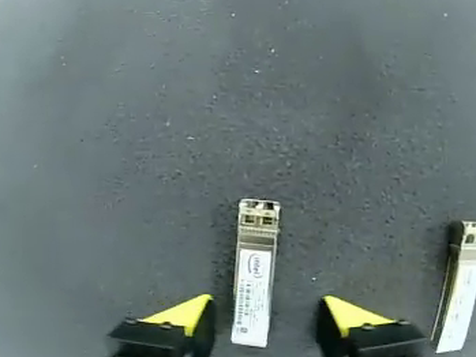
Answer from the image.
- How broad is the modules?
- 1.4 cm
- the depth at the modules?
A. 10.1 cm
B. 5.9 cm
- A. 10.1 cm
